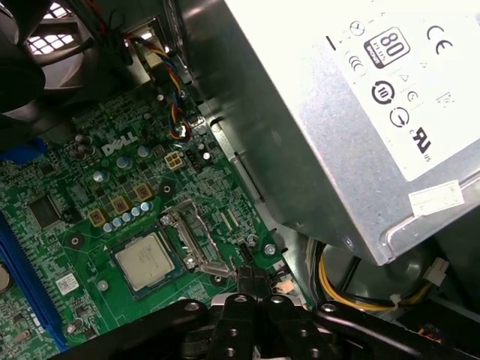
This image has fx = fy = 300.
### Tell me how wide the cpu is.
a) 0.032 metres
b) 0.064 metres
a

### What's the camera's distance to the cpu?
a) 0.145 metres
b) 0.209 metres
b

### So how far away from us is the grey power supply in this picture?
a) 0.169 metres
b) 0.081 metres
b

